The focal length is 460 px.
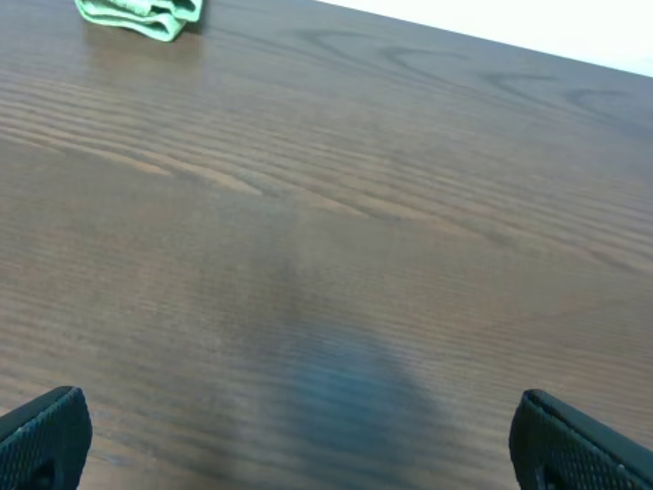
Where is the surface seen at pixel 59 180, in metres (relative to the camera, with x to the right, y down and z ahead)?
(-0.170, -0.041, 0.282)

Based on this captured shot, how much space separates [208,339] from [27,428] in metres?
0.165

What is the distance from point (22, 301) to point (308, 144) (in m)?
0.222

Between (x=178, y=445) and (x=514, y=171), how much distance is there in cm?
33.0

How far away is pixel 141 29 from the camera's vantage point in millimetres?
408

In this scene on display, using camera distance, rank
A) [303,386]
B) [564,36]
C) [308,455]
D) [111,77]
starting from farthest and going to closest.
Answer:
[564,36], [111,77], [303,386], [308,455]

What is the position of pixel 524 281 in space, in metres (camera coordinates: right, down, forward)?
(0.129, 0.024, 0.312)

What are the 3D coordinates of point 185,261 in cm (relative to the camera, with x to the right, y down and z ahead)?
(-8.2, 1.0, 26.4)

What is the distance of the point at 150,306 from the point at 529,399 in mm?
199

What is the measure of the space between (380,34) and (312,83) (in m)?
0.147

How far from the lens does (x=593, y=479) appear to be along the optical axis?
0.237 feet

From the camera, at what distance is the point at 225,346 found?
235 millimetres

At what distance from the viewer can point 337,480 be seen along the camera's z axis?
20.5cm

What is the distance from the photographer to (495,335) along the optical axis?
278mm

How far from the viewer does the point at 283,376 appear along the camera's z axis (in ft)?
0.760

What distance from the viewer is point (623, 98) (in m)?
0.536

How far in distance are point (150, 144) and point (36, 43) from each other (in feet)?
0.537

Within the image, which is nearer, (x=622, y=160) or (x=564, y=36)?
(x=622, y=160)

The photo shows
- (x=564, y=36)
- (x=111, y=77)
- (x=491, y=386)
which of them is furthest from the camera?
(x=564, y=36)

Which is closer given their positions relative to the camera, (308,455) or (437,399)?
(308,455)

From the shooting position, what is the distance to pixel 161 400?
0.689 feet

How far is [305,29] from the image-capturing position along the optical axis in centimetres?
49.1

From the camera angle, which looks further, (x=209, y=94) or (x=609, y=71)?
(x=609, y=71)
